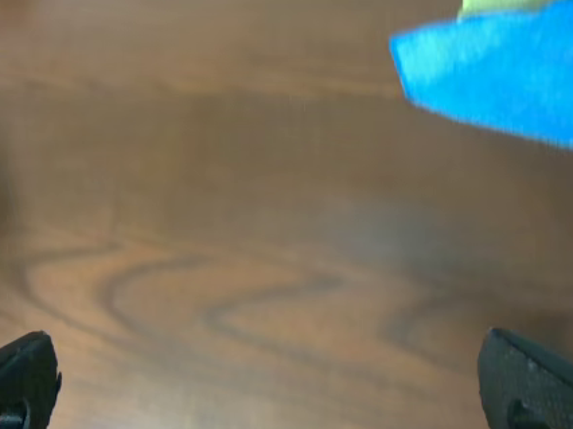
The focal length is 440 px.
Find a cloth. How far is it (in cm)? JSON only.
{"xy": [565, 75], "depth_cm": 35.1}
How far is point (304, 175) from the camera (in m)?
0.384
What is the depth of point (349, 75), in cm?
42.6
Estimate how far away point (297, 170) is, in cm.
38.8
